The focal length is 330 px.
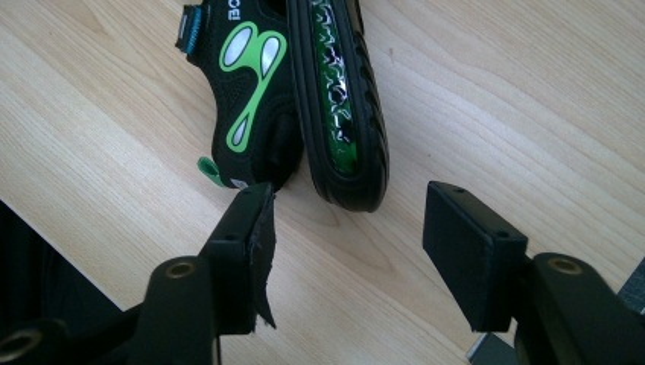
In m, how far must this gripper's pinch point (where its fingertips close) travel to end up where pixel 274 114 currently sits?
0.055

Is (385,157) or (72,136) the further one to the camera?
(72,136)

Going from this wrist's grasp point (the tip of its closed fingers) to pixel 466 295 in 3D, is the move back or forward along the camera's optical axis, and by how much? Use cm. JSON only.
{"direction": "back", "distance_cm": 3.1}

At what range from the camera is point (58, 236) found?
202 mm

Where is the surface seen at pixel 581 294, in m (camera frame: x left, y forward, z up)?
(-0.048, 0.060, -0.021)

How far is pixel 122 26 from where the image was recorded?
21.3 cm

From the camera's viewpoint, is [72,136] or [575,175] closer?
[575,175]

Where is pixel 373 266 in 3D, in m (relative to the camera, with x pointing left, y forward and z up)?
(-0.029, 0.189, -0.048)

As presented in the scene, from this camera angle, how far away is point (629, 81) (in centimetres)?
19.1

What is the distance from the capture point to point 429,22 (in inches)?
7.93

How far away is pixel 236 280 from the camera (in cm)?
7.2

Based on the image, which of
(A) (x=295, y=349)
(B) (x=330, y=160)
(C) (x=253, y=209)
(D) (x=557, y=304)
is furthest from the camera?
(A) (x=295, y=349)

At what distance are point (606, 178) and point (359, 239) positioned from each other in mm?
144

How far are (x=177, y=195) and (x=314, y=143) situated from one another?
0.110 m

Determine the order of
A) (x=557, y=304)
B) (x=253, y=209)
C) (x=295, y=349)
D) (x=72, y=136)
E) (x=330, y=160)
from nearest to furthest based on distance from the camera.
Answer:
(x=557, y=304)
(x=253, y=209)
(x=330, y=160)
(x=295, y=349)
(x=72, y=136)

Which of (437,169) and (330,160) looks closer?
(330,160)

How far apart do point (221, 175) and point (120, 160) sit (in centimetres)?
8.8

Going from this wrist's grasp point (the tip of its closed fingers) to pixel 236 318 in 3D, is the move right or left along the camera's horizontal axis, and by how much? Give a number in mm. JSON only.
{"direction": "left", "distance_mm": 28}

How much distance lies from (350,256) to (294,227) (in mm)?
37

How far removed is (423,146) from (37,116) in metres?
0.244

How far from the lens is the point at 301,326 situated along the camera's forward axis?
188 mm

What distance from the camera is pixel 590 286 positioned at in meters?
0.062

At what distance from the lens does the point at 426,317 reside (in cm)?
18.5

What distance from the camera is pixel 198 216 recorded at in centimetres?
19.8

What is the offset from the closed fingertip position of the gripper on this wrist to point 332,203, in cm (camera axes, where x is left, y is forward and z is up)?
(0.4, 3.7, -0.3)

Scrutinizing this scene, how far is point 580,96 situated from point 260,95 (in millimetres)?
184

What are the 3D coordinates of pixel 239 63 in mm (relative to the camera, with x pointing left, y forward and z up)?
(35, 140, 50)
